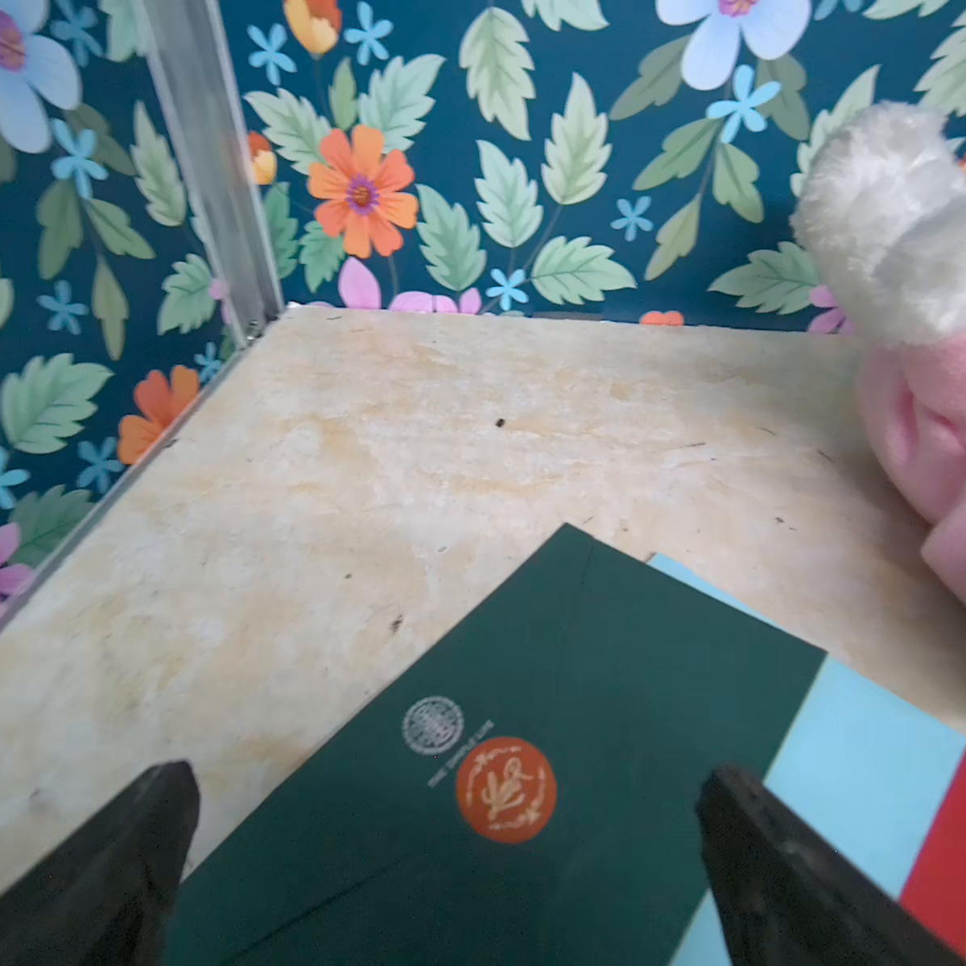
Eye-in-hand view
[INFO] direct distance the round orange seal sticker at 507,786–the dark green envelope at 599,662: 5.6 cm
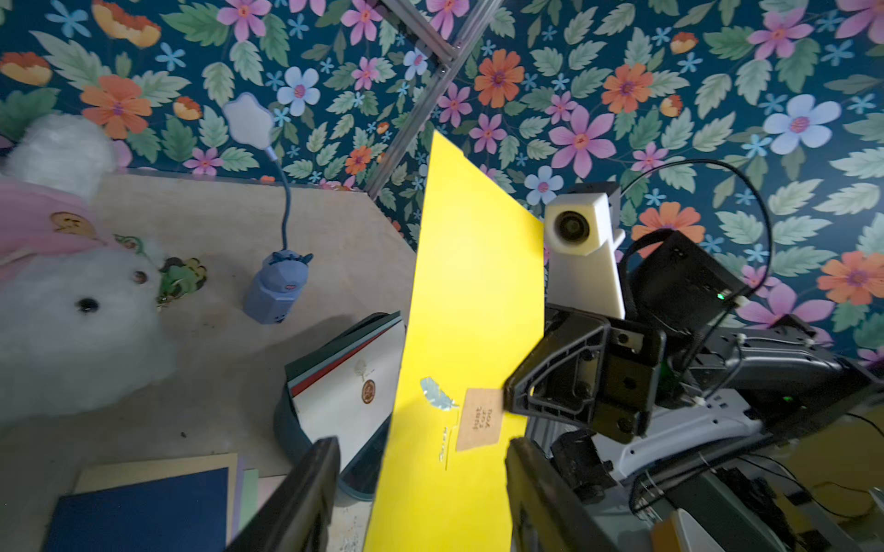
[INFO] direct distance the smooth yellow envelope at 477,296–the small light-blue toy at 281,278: 31.9 cm
